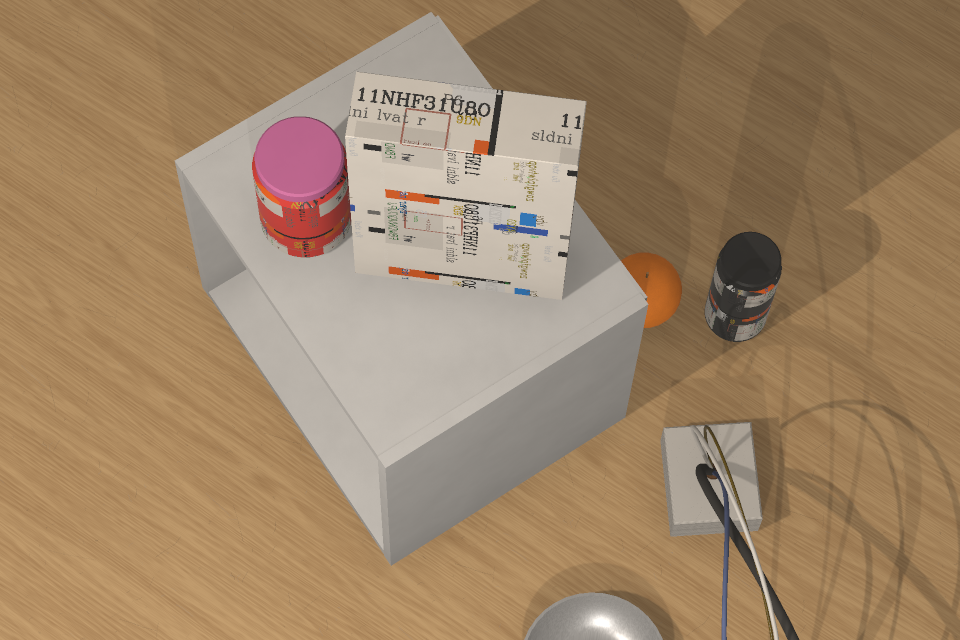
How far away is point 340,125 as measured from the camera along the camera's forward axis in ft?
7.88

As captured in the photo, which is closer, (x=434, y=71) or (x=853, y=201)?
(x=434, y=71)

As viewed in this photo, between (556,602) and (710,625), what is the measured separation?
0.16 meters

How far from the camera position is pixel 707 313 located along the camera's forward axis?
2.64m

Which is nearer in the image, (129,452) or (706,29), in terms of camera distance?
(129,452)

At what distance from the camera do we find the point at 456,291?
2.34 m

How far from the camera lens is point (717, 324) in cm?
263.1

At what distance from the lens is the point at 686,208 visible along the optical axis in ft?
8.90

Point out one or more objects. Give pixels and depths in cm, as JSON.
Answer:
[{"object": "box", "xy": [462, 183], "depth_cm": 213.4}]

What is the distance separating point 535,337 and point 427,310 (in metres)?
0.10

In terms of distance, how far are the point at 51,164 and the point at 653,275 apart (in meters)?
0.65

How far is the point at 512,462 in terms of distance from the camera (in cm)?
251.3

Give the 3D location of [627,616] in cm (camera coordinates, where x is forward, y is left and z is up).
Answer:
(252.7, -14.5, -29.1)

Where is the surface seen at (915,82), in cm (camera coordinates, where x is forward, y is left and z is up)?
(277.3, -46.9, 25.6)

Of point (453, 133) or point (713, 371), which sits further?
point (713, 371)

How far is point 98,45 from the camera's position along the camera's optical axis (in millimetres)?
2773

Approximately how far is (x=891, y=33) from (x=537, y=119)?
0.82 meters

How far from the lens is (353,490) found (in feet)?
8.46
